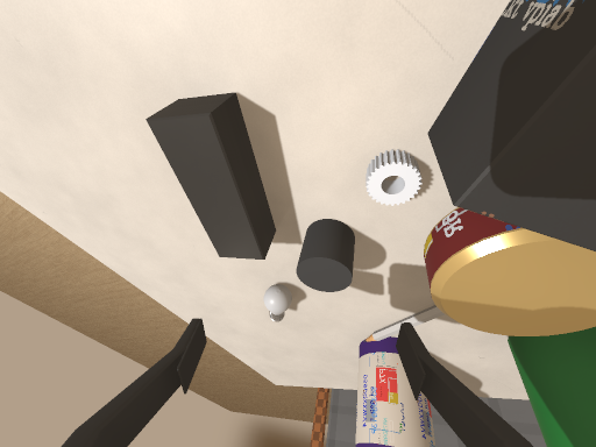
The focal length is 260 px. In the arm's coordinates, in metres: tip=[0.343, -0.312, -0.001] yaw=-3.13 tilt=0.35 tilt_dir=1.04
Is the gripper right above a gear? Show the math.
Gear: pixel (396, 186)
Spot straight below the gripper: (312, 278)
Error right in the picture ≈ 0.037 m
Error up in the picture ≈ 0.053 m
Picture right, in the arm's axes = (cos(yaw), sin(yaw)) = (cos(-3.13), sin(-3.13)) = (-1.000, -0.012)
Picture up, in the arm's axes = (-sin(yaw), cos(yaw)) = (0.012, -1.000)
Move = error right * picture right + error up * picture up = 0.037 * (-1.000, -0.012) + 0.053 * (0.012, -1.000) = (-0.036, -0.053) m
New position = tip + move = (0.343, -0.312) + (-0.036, -0.053) = (0.307, -0.365) m
Length of the move = sqrt((-0.036)^2 + (-0.053)^2) = 0.064 m
Lined up (within 0.02 m)? 0.064 >= 0.02, so no
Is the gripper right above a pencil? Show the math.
Pencil: pixel (412, 318)
Spot straight below the gripper: (312, 278)
Error right in the picture ≈ 0.080 m
Error up in the picture ≈ -0.070 m
Picture right, in the arm's axes = (cos(yaw), sin(yaw)) = (cos(-3.13), sin(-3.13)) = (-1.000, -0.012)
Picture up, in the arm's axes = (-sin(yaw), cos(yaw)) = (0.012, -1.000)
Move = error right * picture right + error up * picture up = 0.080 * (-1.000, -0.012) + (-0.070) * (0.012, -1.000) = (-0.081, 0.069) m
New position = tip + move = (0.343, -0.312) + (-0.081, 0.069) = (0.262, -0.243) m
Length of the move = sqrt((-0.081)^2 + 0.069^2) = 0.106 m
Lined up (within 0.02 m)? 0.106 >= 0.02, so no
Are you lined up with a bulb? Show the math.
Bulb: pixel (277, 300)
Spot straight below the gripper: (312, 278)
Error right in the picture ≈ -0.028 m
Error up in the picture ≈ -0.057 m
Picture right, in the arm's axes = (cos(yaw), sin(yaw)) = (cos(-3.13), sin(-3.13)) = (-1.000, -0.012)
Picture up, in the arm's axes = (-sin(yaw), cos(yaw)) = (0.012, -1.000)
Move = error right * picture right + error up * picture up = -0.028 * (-1.000, -0.012) + (-0.057) * (0.012, -1.000) = (0.027, 0.057) m
New position = tip + move = (0.343, -0.312) + (0.027, 0.057) = (0.370, -0.255) m
Length of the move = sqrt(0.027^2 + 0.057^2) = 0.063 m
Lined up (within 0.02 m)? 0.063 >= 0.02, so no
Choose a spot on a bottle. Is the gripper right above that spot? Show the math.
Bottle: pixel (389, 401)
Spot straight below the gripper: (312, 278)
Error right in the picture ≈ 0.071 m
Error up in the picture ≈ -0.118 m
Picture right, in the arm's axes = (cos(yaw), sin(yaw)) = (cos(-3.13), sin(-3.13)) = (-1.000, -0.012)
Picture up, in the arm's axes = (-sin(yaw), cos(yaw)) = (0.012, -1.000)
Move = error right * picture right + error up * picture up = 0.071 * (-1.000, -0.012) + (-0.118) * (0.012, -1.000) = (-0.072, 0.117) m
New position = tip + move = (0.343, -0.312) + (-0.072, 0.117) = (0.271, -0.195) m
Length of the move = sqrt((-0.072)^2 + 0.117^2) = 0.137 m
Lined up (within 0.02 m)? 0.137 >= 0.02, so no
